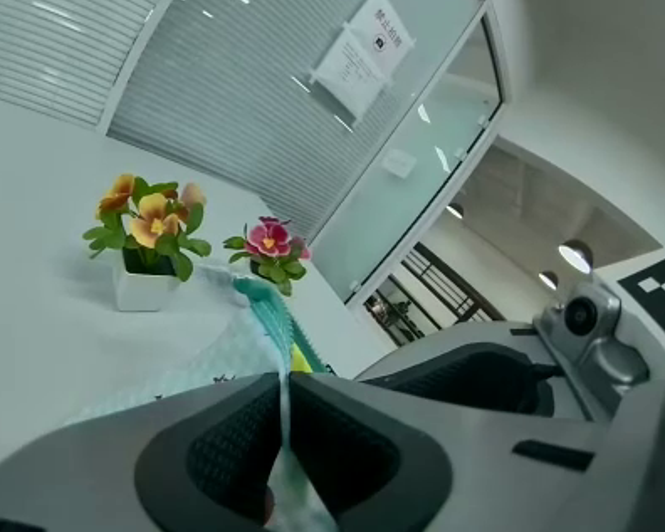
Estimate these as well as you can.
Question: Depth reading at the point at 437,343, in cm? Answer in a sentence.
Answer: Seen from the camera, the point at 437,343 lies at a depth of 13.6 cm.

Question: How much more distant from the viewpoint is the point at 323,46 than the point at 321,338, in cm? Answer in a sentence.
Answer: The camera's distance to the point at 323,46 is greater than its distance to the point at 321,338 by 26.1 cm.

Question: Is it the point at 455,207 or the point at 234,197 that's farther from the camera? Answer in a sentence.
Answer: Ranking the point at 455,207 and the point at 234,197 by depth, the farther comes out as the point at 455,207.

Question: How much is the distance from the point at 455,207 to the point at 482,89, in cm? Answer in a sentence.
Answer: From the point at 455,207 to the point at 482,89 it is 215.7 cm.

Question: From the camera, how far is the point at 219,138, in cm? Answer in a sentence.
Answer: Along the camera's viewing axis, the point at 219,138 is 74.2 cm out.

